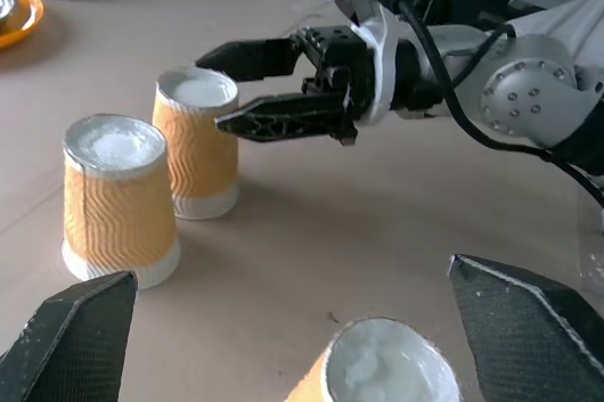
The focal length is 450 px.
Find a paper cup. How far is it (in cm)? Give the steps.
Position in the image: (119, 207)
Opposite edges: (66, 200), (172, 201)
Span in pixels = √((172 - 66)² + (201 - 200)²) = 106 px
Actual span ≈ 6.1 cm
Depth = focal length × actual span / span in pixels = 450 × 6.1 / 106 = 25.9 cm
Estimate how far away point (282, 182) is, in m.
0.379
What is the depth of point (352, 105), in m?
0.272
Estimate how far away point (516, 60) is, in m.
0.278
